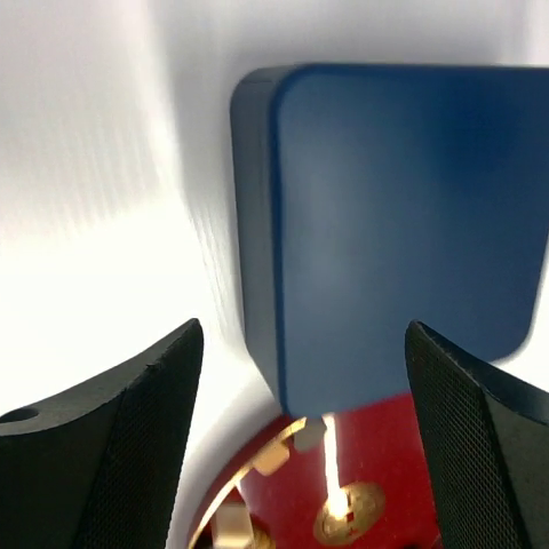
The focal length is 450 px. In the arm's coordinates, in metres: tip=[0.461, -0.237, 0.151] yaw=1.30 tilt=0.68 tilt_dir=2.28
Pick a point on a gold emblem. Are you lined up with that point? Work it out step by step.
Gold emblem: pixel (336, 528)
Going straight down, the gripper lands at: (214, 243)
Error right in the image ≈ 0.092 m
Error up in the image ≈ -0.267 m
Image right, in the arm's axes = (cos(yaw), sin(yaw)) = (cos(1.30), sin(1.30)) = (0.267, 0.964)
Image up, in the arm's axes = (-sin(yaw), cos(yaw)) = (-0.964, 0.267)
Move = error right × image right + error up × image up = 0.092 × (0.267, 0.964) + (-0.267) × (-0.964, 0.267) = (0.282, 0.017) m
Target = tip + move = (0.461, -0.237) + (0.282, 0.017) = (0.743, -0.220) m
Length of the move = √(0.282² + 0.017²) = 0.283 m
Lined up (within 0.02 m)? 0.283 ≥ 0.02, so no
